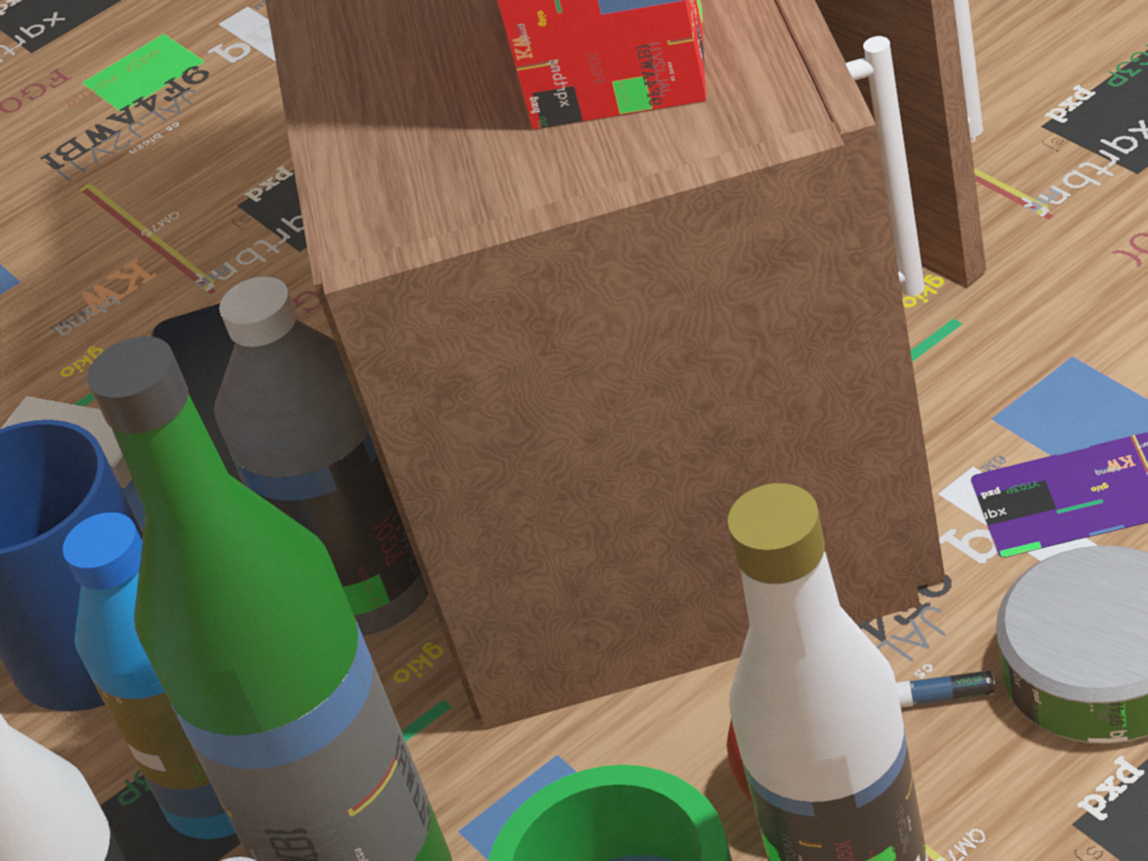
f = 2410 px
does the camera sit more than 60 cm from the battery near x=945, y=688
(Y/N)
Y
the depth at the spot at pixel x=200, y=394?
125.6 cm
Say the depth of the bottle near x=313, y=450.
103.8 cm
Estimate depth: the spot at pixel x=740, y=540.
79.2 cm
